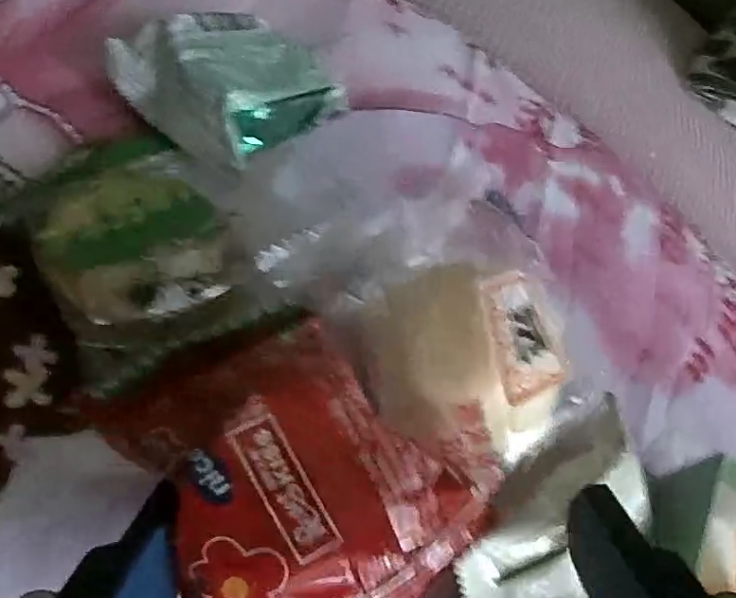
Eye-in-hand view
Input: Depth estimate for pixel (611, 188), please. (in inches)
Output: 11.1 inches
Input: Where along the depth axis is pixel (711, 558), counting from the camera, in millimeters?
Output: 186 millimeters
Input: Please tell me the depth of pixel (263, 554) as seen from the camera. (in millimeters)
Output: 93 millimeters
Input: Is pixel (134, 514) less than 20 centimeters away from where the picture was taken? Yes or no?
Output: yes
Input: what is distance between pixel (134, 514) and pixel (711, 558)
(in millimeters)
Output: 209 millimeters
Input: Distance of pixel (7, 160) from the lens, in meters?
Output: 0.153 meters
